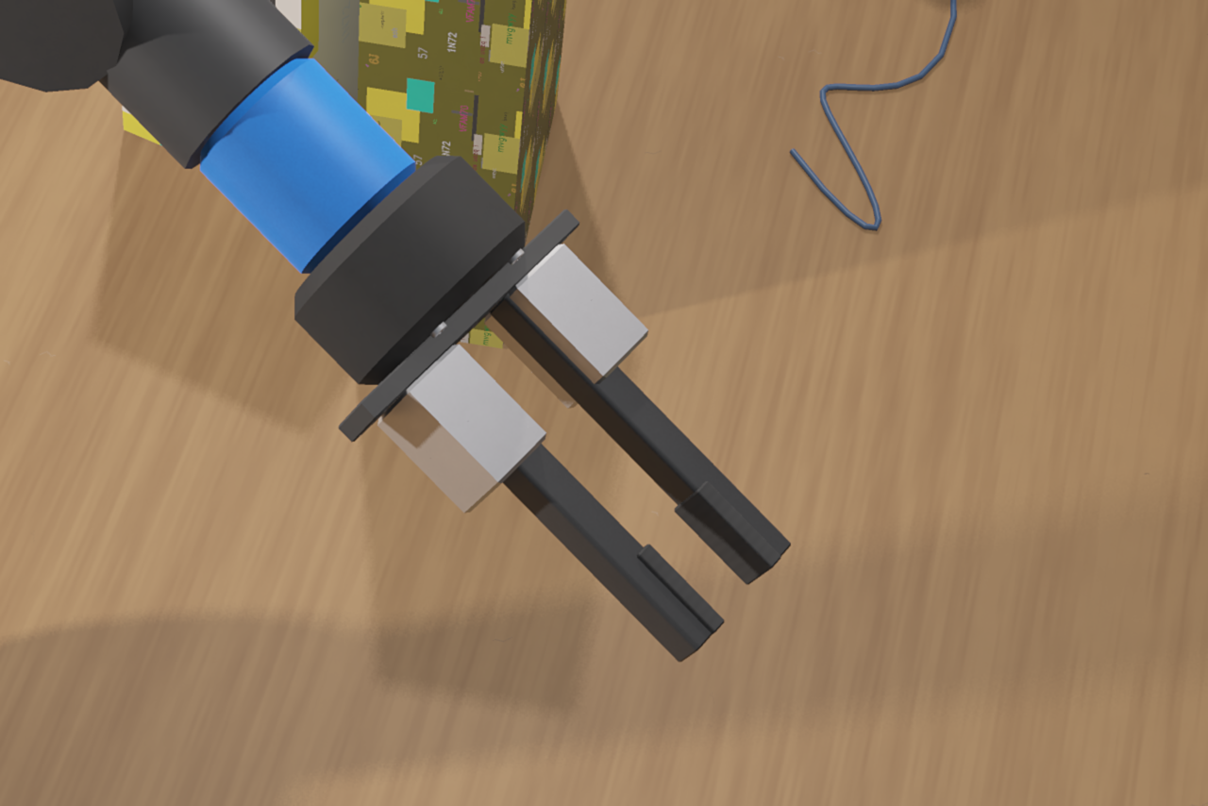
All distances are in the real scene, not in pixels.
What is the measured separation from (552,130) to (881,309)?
0.573 ft

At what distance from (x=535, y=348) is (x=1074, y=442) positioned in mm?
497

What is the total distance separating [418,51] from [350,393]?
0.564ft

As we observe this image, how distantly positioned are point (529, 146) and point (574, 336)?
43.6cm

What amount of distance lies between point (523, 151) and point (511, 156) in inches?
0.89

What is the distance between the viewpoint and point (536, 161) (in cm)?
128.3

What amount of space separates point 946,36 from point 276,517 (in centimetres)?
42.1

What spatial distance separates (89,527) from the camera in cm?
118.4

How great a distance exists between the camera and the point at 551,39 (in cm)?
125.1

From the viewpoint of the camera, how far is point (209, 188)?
1.30 metres

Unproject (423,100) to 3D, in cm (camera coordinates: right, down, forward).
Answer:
(-7.0, -11.8, 115.2)

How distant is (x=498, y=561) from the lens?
46.85 inches

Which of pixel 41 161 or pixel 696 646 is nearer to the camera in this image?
pixel 696 646

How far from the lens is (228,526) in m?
1.19

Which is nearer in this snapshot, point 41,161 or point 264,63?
point 264,63

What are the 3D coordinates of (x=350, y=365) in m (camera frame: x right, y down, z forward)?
(-0.067, -0.010, 0.786)

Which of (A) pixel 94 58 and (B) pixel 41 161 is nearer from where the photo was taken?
(A) pixel 94 58

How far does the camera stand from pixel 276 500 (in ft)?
3.94

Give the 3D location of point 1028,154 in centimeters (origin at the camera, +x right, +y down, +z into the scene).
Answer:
(19.5, -11.4, 136.0)

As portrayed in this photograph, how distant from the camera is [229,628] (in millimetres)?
1159

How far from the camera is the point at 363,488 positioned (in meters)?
1.21
